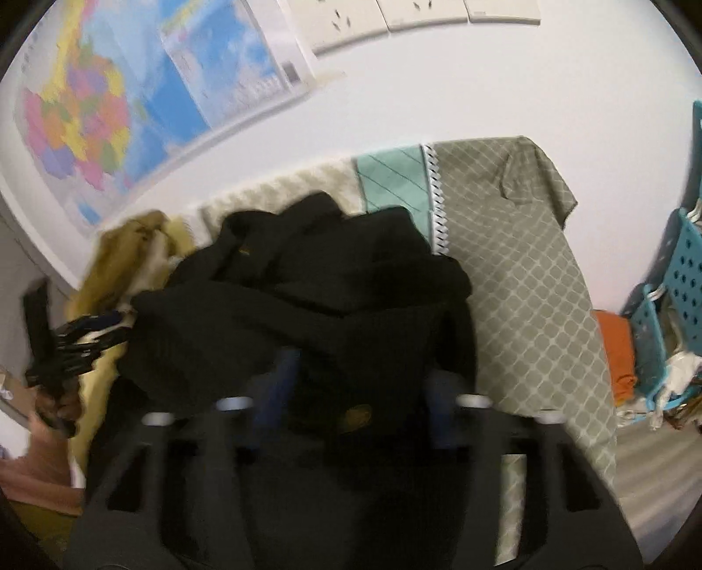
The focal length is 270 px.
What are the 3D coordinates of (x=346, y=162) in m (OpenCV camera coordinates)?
(-0.006, -0.154, 0.326)

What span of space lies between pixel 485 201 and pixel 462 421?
0.249 m

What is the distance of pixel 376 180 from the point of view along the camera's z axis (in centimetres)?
31.9

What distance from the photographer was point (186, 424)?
0.219ft

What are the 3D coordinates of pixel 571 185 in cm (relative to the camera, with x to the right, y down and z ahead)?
(31.1, -13.6, 26.8)

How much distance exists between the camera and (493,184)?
0.894ft

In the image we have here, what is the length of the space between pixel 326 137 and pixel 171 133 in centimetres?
26.6

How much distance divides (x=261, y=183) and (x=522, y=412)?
1.365 feet

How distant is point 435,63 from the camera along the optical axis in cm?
21.4

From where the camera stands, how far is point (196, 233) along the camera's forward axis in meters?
0.458

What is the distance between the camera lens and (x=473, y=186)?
0.283 m

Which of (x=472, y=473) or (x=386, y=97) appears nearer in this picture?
(x=472, y=473)

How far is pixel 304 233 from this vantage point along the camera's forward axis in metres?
0.289

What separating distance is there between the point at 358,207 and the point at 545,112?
27.7 centimetres

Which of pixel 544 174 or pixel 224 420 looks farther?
pixel 544 174

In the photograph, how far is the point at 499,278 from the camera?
186mm

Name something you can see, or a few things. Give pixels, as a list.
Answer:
- coat (307, 298)
- gold button (358, 412)
- orange cloth (619, 355)
- map (110, 110)
- teal plastic basket (685, 281)

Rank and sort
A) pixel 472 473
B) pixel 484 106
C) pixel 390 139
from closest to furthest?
pixel 472 473
pixel 484 106
pixel 390 139
